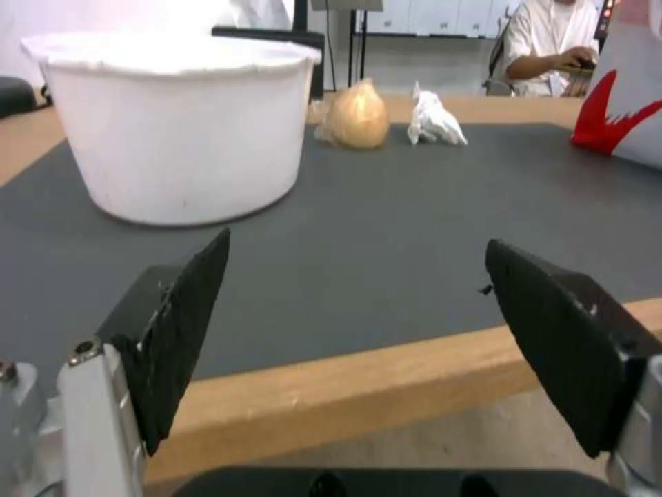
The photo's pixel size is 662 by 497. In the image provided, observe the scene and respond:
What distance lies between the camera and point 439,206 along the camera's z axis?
31.9 centimetres

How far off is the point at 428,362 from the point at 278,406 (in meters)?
0.08

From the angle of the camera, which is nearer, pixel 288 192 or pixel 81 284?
pixel 81 284

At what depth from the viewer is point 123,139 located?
233 millimetres

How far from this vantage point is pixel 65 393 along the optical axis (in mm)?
67

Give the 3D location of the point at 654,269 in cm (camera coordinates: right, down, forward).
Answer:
(24.9, 1.1, 25.3)

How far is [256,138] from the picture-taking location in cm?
26.1

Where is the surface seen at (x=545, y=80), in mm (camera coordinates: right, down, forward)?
(1153, -680, 1757)

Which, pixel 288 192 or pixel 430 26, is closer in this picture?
pixel 288 192

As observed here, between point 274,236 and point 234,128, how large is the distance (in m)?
0.07

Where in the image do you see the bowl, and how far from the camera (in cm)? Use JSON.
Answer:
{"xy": [173, 124], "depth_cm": 22.8}

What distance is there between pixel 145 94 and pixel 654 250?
0.40 metres

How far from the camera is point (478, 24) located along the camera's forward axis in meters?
2.84

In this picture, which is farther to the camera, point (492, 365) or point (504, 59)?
point (504, 59)

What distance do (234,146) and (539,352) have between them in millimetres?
219

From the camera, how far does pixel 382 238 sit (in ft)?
0.88

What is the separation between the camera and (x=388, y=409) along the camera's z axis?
0.17m

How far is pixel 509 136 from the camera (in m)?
0.53
